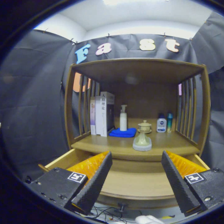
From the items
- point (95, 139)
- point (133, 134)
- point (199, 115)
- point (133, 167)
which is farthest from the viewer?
point (199, 115)

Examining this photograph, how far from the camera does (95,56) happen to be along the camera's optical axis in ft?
3.689

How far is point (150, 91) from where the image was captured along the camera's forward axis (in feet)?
2.031

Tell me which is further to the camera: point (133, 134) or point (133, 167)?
point (133, 134)

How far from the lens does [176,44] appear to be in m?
0.775

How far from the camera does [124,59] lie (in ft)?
1.070

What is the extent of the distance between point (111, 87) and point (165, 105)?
1.333 feet

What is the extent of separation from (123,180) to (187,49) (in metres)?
1.556

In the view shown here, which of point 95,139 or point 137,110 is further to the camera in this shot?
point 137,110

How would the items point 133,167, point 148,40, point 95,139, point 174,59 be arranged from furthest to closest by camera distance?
point 148,40, point 174,59, point 95,139, point 133,167

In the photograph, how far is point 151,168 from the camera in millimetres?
333

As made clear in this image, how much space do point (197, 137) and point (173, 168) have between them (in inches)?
40.83

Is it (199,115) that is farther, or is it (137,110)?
(199,115)

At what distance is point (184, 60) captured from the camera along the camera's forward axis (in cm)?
78.4

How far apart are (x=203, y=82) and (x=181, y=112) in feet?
0.914

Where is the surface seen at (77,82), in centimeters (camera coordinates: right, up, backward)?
(-45.4, 41.2, -114.9)

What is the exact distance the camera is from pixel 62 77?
3.829 feet

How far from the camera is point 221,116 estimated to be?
46.7cm

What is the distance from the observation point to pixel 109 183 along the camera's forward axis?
0.899 ft

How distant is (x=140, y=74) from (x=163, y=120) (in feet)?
1.158

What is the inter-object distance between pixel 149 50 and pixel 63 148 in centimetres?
182.4

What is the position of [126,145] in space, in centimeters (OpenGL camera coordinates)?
(5.8, -16.9, -41.3)

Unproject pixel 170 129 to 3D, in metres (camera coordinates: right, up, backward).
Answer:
(0.380, -0.134, -0.573)
